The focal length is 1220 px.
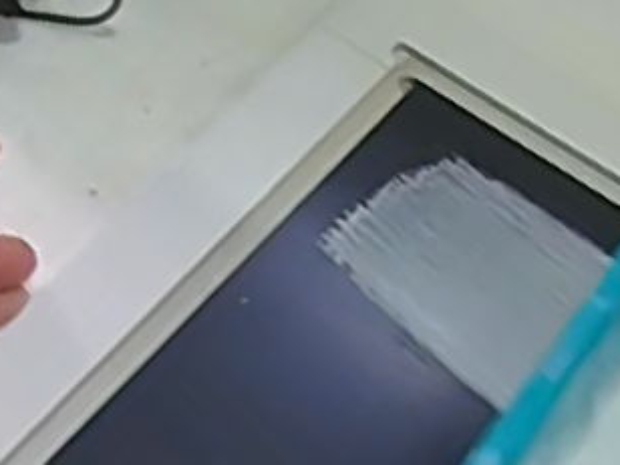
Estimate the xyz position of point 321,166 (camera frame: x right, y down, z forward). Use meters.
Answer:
(0.003, -0.020, 0.369)

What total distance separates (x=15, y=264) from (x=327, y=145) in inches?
4.12

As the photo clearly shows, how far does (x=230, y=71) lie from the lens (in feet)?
1.275

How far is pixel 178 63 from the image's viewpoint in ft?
1.279

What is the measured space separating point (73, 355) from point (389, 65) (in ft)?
0.467

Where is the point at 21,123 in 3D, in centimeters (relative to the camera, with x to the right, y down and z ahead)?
(-9.0, -3.4, 37.1)

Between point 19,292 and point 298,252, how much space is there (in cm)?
8.1

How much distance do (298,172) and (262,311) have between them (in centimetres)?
4.9

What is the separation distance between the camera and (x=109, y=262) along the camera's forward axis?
0.340 meters

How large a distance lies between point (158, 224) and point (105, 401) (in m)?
0.058

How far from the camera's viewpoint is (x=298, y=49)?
0.394m

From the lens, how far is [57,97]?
0.378 meters

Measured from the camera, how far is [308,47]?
39.4 centimetres

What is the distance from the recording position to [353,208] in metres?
0.362

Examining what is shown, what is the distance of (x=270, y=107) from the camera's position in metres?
0.379

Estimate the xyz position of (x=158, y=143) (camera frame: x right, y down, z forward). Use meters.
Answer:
(-0.047, -0.027, 0.371)

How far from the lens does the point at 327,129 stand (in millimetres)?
376
